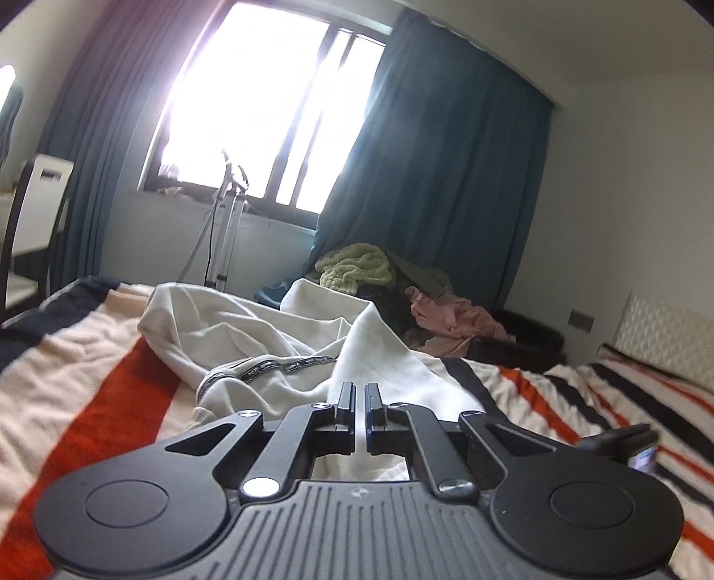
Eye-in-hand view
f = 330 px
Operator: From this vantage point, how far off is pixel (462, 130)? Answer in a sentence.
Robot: Pixel (462, 130) has a depth from the camera of 1.86 m.
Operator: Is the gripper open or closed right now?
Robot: It's nearly closed, with just a narrow gap between the fingertips.
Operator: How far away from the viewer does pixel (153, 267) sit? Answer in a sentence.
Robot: The scene depth at pixel (153, 267) is 1.59 m.
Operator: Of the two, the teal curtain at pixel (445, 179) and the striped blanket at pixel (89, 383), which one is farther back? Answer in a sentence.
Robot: Of the teal curtain at pixel (445, 179) and the striped blanket at pixel (89, 383), the more remote from the camera is the teal curtain.
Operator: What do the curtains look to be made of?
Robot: They look like woven fabric.
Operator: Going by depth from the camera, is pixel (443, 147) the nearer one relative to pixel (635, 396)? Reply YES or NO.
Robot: NO
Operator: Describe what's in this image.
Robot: A wrist-camera view of a black two-jaw gripper in front of a white garment with a zipper on a striped bed, with a bright window, blue curtains and a pile of clothes behind.
